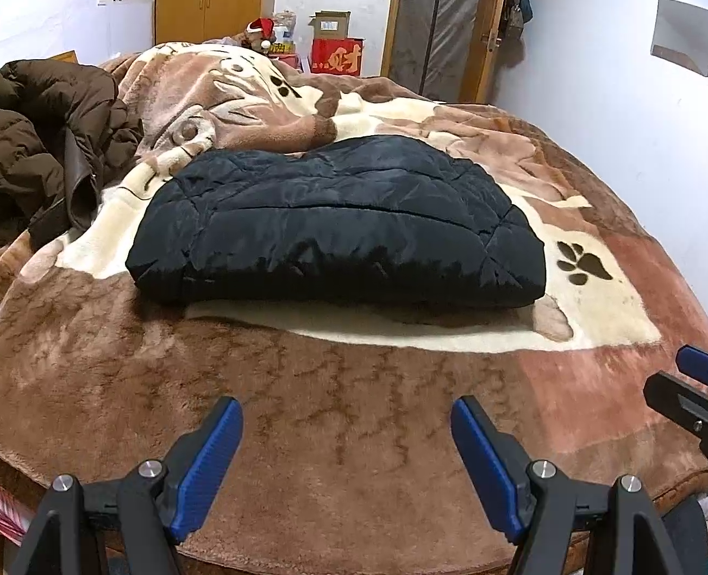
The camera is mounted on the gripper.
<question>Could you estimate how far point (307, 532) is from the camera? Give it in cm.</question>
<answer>19.0 cm</answer>
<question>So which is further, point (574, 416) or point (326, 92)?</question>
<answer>Point (326, 92)</answer>
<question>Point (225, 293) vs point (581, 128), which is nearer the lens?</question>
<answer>Point (225, 293)</answer>
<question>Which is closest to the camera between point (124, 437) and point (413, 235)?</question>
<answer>Point (124, 437)</answer>
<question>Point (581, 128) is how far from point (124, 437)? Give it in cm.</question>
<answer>218.6 cm</answer>
